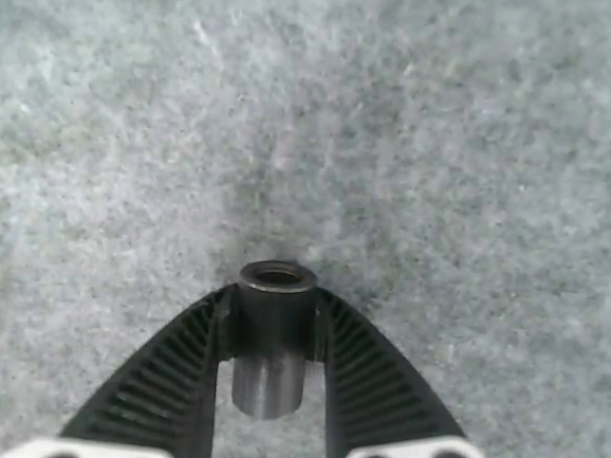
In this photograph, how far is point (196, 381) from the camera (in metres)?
0.090

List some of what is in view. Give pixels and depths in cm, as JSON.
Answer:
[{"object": "dark sleeve", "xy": [271, 336], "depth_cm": 10.8}]

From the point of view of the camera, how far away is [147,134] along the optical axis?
0.118 meters

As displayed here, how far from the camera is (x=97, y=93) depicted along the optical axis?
117 mm

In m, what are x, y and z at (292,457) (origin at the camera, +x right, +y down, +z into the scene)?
(-0.004, 0.063, 0.133)

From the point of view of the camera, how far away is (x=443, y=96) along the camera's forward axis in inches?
4.48

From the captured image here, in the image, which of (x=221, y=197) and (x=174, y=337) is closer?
(x=174, y=337)

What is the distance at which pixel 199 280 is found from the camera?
0.125m

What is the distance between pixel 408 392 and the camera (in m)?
0.088

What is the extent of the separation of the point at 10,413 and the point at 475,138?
14.5cm

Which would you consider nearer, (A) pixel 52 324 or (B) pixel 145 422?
(B) pixel 145 422

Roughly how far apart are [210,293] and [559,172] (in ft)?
0.296

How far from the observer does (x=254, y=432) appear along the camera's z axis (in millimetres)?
132

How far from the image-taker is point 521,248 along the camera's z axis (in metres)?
0.121

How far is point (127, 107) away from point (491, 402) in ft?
0.399

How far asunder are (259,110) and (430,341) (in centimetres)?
7.4

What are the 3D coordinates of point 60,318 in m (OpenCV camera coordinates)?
(-0.066, 0.024, 0.129)

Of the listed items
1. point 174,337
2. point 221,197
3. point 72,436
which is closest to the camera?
point 72,436
